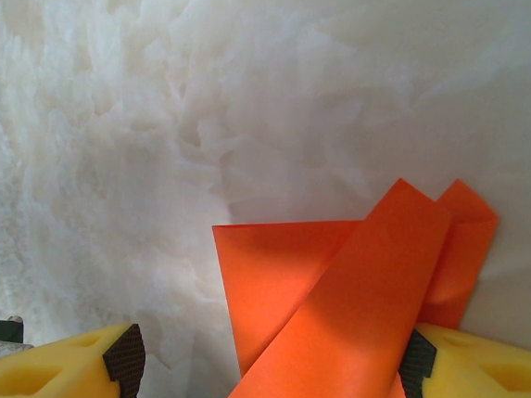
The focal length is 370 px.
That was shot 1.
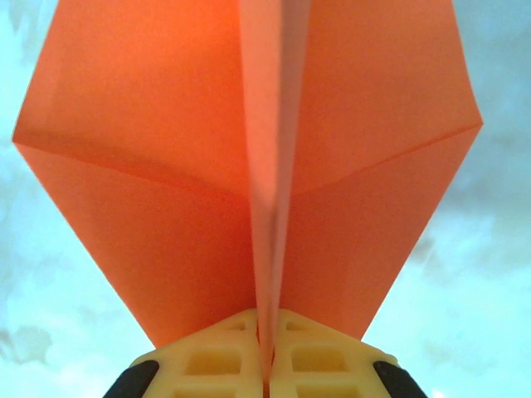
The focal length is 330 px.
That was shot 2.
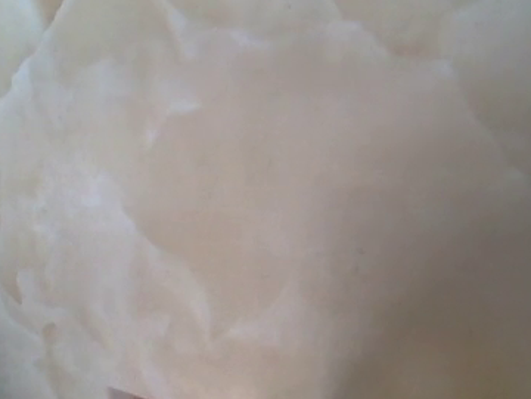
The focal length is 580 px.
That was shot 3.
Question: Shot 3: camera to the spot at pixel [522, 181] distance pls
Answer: The estimated depth of the spot at pixel [522, 181] from the camera is 0.064 m.

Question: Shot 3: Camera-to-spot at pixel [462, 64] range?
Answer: The picture puts the spot at pixel [462, 64] at a depth of 0.068 m.

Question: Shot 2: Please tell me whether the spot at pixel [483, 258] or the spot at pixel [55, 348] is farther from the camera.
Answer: As for the spot at pixel [483, 258] and the spot at pixel [55, 348], the farther away is the spot at pixel [55, 348].

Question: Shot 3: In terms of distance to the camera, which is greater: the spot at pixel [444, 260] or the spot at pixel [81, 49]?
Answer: Given the spot at pixel [444, 260] and the spot at pixel [81, 49], the farther one from the lens is the spot at pixel [81, 49].

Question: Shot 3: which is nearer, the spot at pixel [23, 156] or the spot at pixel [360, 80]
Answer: Comparing how far the spot at pixel [23, 156] and the spot at pixel [360, 80] are from the camera, the nearer is the spot at pixel [360, 80].

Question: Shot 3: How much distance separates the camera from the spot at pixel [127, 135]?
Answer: Along the camera's viewing axis, the spot at pixel [127, 135] is 0.117 m out.

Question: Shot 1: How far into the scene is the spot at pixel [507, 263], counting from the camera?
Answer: The z-distance from the camera to the spot at pixel [507, 263] is 0.077 m.

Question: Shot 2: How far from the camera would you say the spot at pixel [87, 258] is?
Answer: The camera depth at the spot at pixel [87, 258] is 0.175 m.

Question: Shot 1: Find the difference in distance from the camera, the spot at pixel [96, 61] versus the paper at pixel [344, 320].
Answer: Along the optical axis, the spot at pixel [96, 61] is offset behind the paper at pixel [344, 320] by 0.095 m.

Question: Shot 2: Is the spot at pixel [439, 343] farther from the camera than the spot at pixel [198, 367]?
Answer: yes

